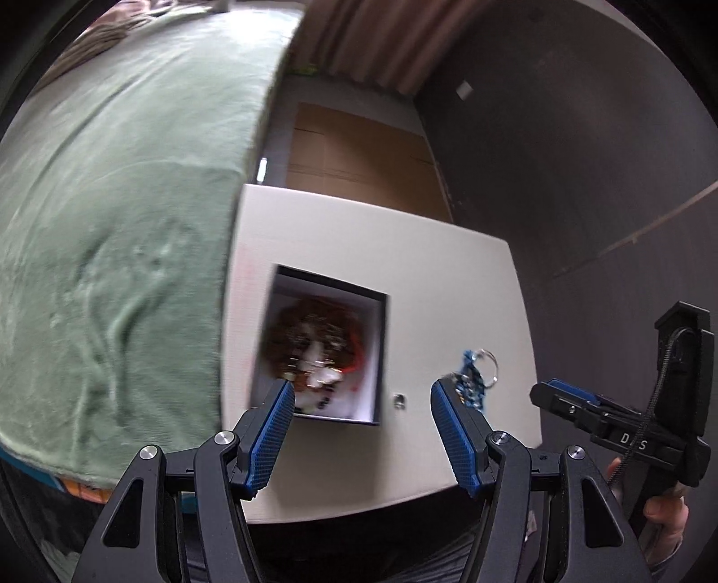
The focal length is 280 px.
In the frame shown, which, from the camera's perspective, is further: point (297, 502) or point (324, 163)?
point (324, 163)

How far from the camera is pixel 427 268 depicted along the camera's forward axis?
35.3 cm

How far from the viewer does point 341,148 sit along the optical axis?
98.5 cm

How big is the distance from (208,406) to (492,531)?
23.7 cm

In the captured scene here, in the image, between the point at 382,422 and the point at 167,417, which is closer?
the point at 167,417

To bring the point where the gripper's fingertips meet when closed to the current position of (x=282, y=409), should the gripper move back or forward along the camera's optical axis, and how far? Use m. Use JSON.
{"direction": "back", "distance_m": 0.030}

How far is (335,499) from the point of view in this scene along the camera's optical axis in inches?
8.72

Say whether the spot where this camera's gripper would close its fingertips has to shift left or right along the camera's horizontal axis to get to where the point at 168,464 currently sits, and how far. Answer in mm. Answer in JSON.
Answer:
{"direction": "left", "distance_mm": 60}

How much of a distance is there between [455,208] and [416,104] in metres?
0.886

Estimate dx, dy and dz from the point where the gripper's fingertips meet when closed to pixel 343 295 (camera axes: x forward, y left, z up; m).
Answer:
(0.117, 0.015, 0.049)

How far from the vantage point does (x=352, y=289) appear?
0.237 m

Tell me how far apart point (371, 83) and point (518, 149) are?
1002mm

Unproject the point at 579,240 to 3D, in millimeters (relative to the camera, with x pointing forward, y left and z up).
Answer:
(572, -607, 197)

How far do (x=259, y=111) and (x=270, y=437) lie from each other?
0.488 metres

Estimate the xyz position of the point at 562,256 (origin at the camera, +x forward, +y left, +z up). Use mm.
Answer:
(631, -579, 159)

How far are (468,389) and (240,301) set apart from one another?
273mm

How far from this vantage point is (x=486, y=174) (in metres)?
0.903

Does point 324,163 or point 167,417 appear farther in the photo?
point 324,163

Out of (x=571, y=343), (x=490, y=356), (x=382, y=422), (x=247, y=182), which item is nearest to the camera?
(x=382, y=422)

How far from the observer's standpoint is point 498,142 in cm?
82.4

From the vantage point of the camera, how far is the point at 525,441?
1.081ft

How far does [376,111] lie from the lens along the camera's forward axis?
1.181m

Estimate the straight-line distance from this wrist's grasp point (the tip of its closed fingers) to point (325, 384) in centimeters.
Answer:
11.4

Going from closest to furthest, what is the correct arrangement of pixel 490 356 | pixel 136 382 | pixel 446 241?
1. pixel 136 382
2. pixel 490 356
3. pixel 446 241

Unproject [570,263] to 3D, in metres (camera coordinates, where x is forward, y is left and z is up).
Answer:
(0.605, -0.589, 0.135)

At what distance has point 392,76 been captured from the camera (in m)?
1.143

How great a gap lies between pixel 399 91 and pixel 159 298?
5.674 ft
